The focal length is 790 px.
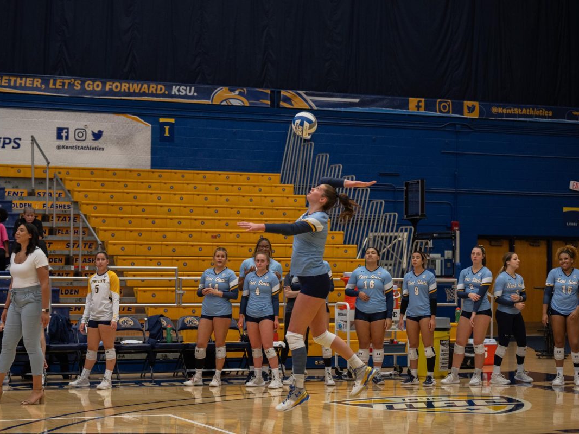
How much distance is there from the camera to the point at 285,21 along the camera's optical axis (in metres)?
20.8

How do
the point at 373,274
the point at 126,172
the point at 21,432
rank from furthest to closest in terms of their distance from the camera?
the point at 126,172
the point at 373,274
the point at 21,432

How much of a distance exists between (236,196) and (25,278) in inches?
379

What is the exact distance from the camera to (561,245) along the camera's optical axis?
71.5 ft

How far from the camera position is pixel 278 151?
19.7 meters

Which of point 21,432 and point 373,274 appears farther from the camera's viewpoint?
point 373,274

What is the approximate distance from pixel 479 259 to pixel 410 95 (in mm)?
11238

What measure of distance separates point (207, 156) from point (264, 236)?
9.47 ft

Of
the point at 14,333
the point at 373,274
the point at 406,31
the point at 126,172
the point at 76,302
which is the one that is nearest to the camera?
the point at 14,333

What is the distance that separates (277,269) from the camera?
11108mm

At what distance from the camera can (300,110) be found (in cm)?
1982

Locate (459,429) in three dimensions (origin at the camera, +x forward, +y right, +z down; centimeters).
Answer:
(719, 154, 192)

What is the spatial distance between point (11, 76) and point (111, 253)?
18.3ft

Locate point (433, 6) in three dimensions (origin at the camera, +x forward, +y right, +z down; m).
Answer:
(21.91, 3.97, -5.78)

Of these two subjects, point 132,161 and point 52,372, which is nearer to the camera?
point 52,372

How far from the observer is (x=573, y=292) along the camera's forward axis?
10659mm

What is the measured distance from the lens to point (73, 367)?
39.8ft

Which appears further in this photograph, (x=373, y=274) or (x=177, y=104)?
(x=177, y=104)

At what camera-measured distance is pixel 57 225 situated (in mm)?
15473

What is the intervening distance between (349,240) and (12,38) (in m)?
9.30

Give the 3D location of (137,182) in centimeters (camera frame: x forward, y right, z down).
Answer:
(1763, -338, -77)

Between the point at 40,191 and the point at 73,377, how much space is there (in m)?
6.36

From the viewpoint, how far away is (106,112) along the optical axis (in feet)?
61.2
